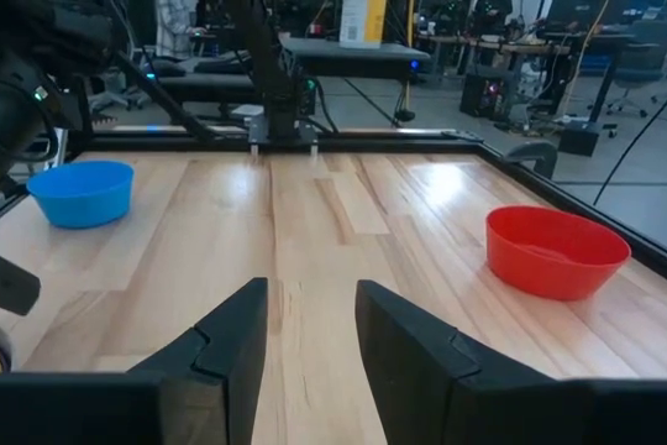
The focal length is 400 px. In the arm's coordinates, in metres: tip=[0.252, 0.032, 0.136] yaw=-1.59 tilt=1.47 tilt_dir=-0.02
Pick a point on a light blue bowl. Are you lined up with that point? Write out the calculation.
Light blue bowl: pixel (89, 203)
Where the gripper would land if lowered straight down: below the image
Offset right in the image ~ -0.227 m
Offset up in the image ~ 0.324 m
Image right, in the arm's axes = (cos(yaw), sin(yaw)) = (cos(-1.59), sin(-1.59)) = (-0.019, -1.000)
Image up, in the arm's axes = (-sin(yaw), cos(yaw)) = (1.000, -0.019)
Move = offset right * image right + offset up * image up = -0.227 * (-0.019, -1.000) + 0.324 * (1.000, -0.019) = (0.328, 0.221) m
Goal = tip + move = (0.252, 0.032) + (0.328, 0.221) = (0.580, 0.253) m
Length of the move = sqrt(0.328**2 + 0.221**2) = 0.396 m
Lined up (within 0.02 m)? 0.396 >= 0.02, so no
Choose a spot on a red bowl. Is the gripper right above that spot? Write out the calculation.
Red bowl: pixel (541, 235)
Where the gripper would land if lowered straight down: below the image
Offset right in the image ~ 0.270 m
Offset up in the image ~ 0.288 m
Image right, in the arm's axes = (cos(yaw), sin(yaw)) = (cos(-1.59), sin(-1.59)) = (-0.019, -1.000)
Image up, in the arm's axes = (-sin(yaw), cos(yaw)) = (1.000, -0.019)
Move = offset right * image right + offset up * image up = 0.270 * (-0.019, -1.000) + 0.288 * (1.000, -0.019) = (0.283, -0.275) m
Goal = tip + move = (0.252, 0.032) + (0.283, -0.275) = (0.535, -0.243) m
Length of the move = sqrt(0.283**2 + (-0.275)**2) = 0.395 m
Lined up (within 0.02 m)? 0.395 >= 0.02, so no
